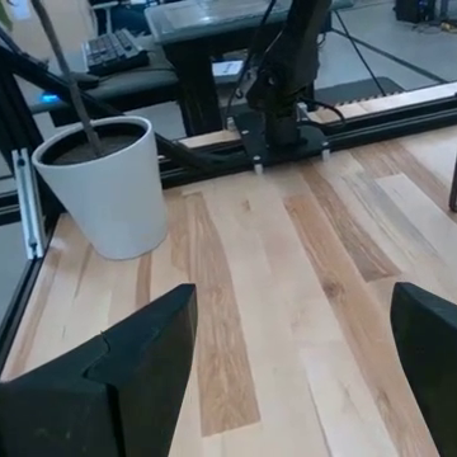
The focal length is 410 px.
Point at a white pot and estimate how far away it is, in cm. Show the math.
Location: (107, 188)
Edges: (62, 200), (158, 179)
Span in pixels = sqrt((158 - 62)**2 + (200 - 179)**2) = 98 px
Actual span ~ 11.0 cm
Distance = focal length * actual span / span in pixels = 410 * 11.0 / 98 = 46.0 cm
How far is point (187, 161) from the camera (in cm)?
63.3
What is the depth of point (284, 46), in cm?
54.2
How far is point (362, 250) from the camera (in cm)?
45.8
